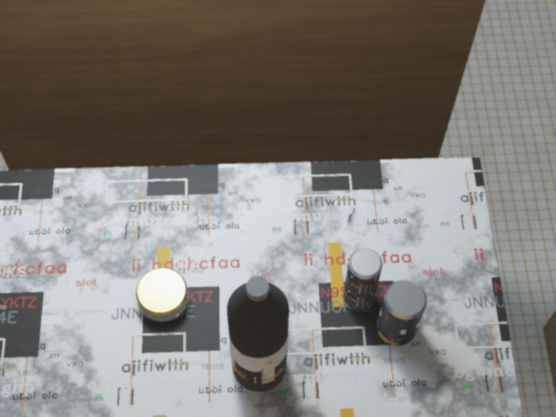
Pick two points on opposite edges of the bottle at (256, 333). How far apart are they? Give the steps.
Physical size ≈ 8.4 cm
Opposite edges: (228, 333), (287, 333)
Apparent size = 287 − 228 = 59 px
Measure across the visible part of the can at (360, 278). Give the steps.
Physical size ≈ 5.2 cm
Opposite edges: (345, 276), (378, 282)
Apparent size = √((378 − 345)² + (282 − 276)²) = 34 px
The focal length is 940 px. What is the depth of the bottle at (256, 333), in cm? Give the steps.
Depth = focal length × physical size / apparent size = 940 × 8.4 / 59 = 133.8 cm
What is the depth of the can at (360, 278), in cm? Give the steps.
Depth = focal length × physical size / apparent size = 940 × 5.2 / 34 = 143.8 cm
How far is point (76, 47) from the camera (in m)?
1.747
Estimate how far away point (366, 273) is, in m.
1.447
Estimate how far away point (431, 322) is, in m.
1.552
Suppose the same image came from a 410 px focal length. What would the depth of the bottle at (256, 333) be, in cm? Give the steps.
Depth = focal length × physical size / apparent size = 410 × 8.4 / 59 = 58.4 cm
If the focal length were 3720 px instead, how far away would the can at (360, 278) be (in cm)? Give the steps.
Depth = focal length × physical size / apparent size = 3720 × 5.2 / 34 = 568.9 cm
